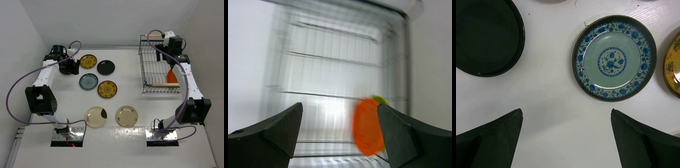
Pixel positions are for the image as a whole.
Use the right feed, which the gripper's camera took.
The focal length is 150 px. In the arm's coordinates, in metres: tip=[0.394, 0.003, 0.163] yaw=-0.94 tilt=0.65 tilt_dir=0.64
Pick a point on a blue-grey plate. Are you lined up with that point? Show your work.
Blue-grey plate: at (614, 58)
Spot straight below the gripper: (570, 86)
Gap right in the image ≈ 0.083 m
Gap up in the image ≈ 0.053 m
Image right, in the arm's axes = (cos(yaw), sin(yaw)) = (cos(-0.94), sin(-0.94)) = (0.590, -0.808)
Image up, in the arm's axes = (-sin(yaw), cos(yaw)) = (0.808, 0.590)
Move = gap right * image right + gap up * image up = 0.083 * (0.590, -0.808) + 0.053 * (0.808, 0.590) = (0.092, -0.036) m
Goal = tip + move = (0.394, 0.003) + (0.092, -0.036) = (0.486, -0.033) m
Distance to move = sqrt(0.092^2 + (-0.036)^2) = 0.099 m
Lined up (within 0.02 m)? 0.099 >= 0.02, so no
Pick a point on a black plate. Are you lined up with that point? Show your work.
Black plate: at (484, 37)
Spot straight below the gripper: (570, 86)
Gap right in the image ≈ -0.145 m
Gap up in the image ≈ 0.090 m
Image right, in the arm's axes = (cos(yaw), sin(yaw)) = (cos(-0.94), sin(-0.94)) = (0.590, -0.808)
Image up, in the arm's axes = (-sin(yaw), cos(yaw)) = (0.808, 0.590)
Move = gap right * image right + gap up * image up = -0.145 * (0.590, -0.808) + 0.090 * (0.808, 0.590) = (-0.013, 0.170) m
Goal = tip + move = (0.394, 0.003) + (-0.013, 0.170) = (0.381, 0.173) m
Distance to move = sqrt((-0.013)^2 + 0.170^2) = 0.170 m
Lined up (within 0.02 m)? 0.170 >= 0.02, so no
